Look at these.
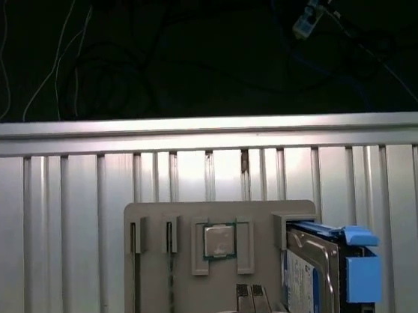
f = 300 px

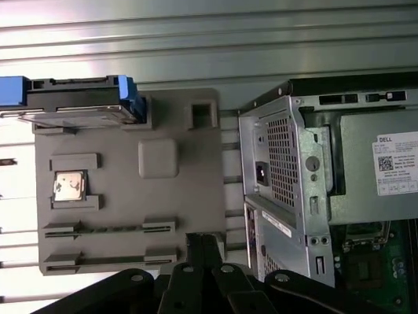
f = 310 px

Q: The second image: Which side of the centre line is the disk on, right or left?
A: left
